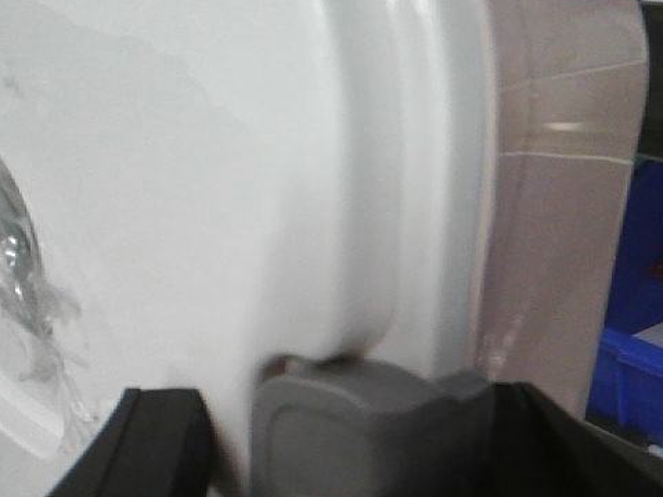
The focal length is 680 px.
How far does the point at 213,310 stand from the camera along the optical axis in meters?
0.109

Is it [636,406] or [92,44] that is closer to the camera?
[92,44]

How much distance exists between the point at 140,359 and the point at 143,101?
0.044 meters

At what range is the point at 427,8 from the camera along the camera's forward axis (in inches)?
2.99

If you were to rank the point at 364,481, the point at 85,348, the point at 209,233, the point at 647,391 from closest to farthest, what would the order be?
the point at 364,481, the point at 209,233, the point at 85,348, the point at 647,391

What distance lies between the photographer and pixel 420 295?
93 millimetres

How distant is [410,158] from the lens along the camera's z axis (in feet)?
0.287

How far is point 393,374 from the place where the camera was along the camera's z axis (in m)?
0.091

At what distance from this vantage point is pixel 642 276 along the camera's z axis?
91.7cm

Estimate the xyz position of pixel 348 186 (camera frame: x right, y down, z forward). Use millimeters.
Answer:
(2, -8, 87)

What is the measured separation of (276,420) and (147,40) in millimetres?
57

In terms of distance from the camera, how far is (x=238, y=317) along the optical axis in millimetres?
105

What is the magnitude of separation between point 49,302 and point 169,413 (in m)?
0.062

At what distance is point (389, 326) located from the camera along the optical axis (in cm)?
9.5

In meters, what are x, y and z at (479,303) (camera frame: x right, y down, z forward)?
(0.021, 0.008, 0.097)

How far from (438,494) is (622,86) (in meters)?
0.070

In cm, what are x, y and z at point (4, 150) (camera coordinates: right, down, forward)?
(-6.2, -1.9, 13.0)

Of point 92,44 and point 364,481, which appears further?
point 92,44

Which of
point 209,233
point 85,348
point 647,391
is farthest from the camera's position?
point 647,391

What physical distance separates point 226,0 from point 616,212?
7.9cm

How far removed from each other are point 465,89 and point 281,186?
27 millimetres

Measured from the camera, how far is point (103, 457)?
0.086 metres
